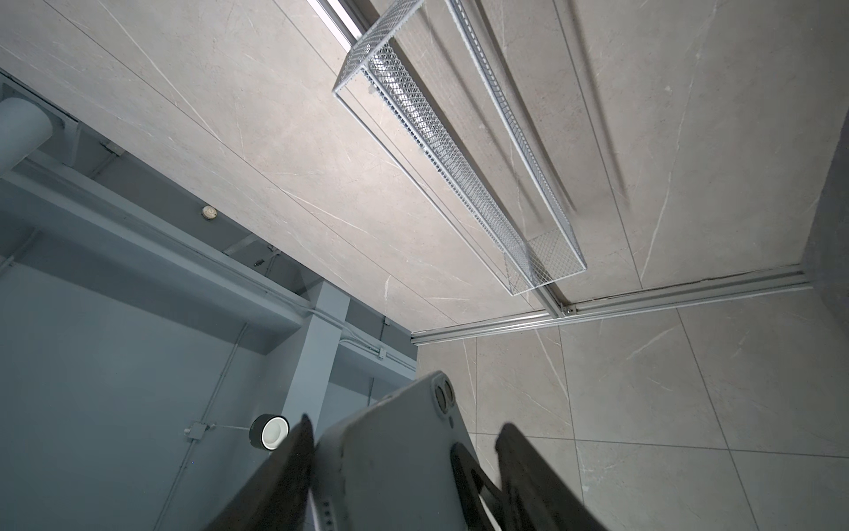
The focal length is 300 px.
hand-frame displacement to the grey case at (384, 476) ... left by 0.7 centimeters, down by 2.9 centimeters, forward by 0.5 centimeters
